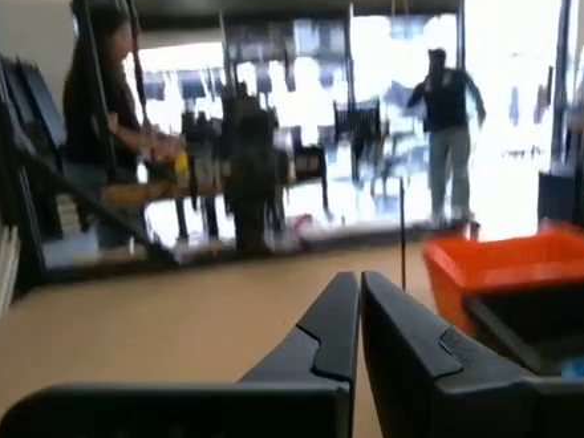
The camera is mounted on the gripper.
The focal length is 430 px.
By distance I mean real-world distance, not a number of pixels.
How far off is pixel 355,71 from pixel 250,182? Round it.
Around 135 inches.
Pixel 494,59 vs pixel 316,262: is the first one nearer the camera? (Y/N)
N.
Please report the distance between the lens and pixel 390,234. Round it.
Around 32 inches.
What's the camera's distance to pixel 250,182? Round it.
Around 24 inches.
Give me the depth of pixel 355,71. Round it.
Around 147 inches.
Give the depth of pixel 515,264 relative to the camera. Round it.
Around 18 inches.
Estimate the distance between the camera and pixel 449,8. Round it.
Around 143 inches.
